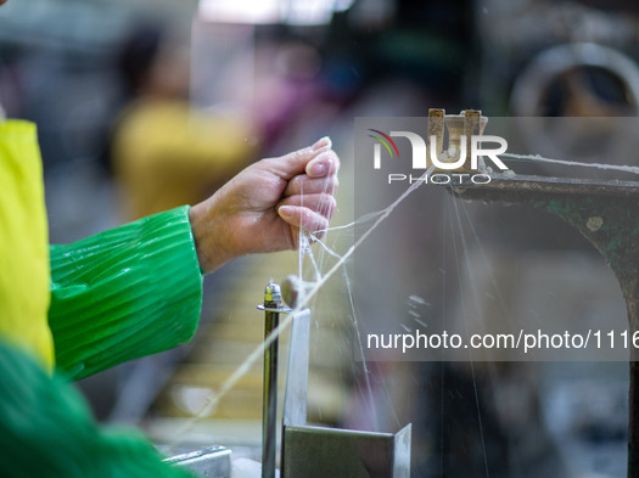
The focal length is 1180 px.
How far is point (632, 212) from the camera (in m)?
1.072
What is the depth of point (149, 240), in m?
1.238
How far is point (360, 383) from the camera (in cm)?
162.8
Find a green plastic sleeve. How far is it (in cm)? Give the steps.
Location: (124, 293)
Edge pixels: (55, 355), (191, 234)
Size in the image = √((191 − 55)² + (355 − 234)²) = 182 px
Actual size ≈ 19.0 cm
Distance = focal length × actual size ÷ size in the image = 1180 × 19.0 ÷ 182 = 123.2 cm
